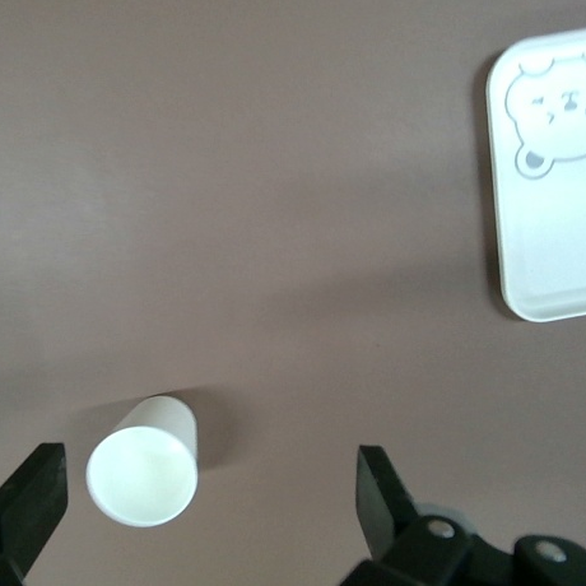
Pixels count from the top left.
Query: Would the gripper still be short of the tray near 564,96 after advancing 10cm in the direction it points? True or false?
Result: true
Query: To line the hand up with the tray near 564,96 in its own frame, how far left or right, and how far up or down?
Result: You'd move 26.3cm to the right and 19.1cm up.
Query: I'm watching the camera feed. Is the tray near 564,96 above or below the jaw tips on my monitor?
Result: In the picture, the tray near 564,96 is above the jaw tips.
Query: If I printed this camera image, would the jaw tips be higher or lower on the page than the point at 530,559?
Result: In the camera image, the jaw tips appear higher than the point at 530,559.
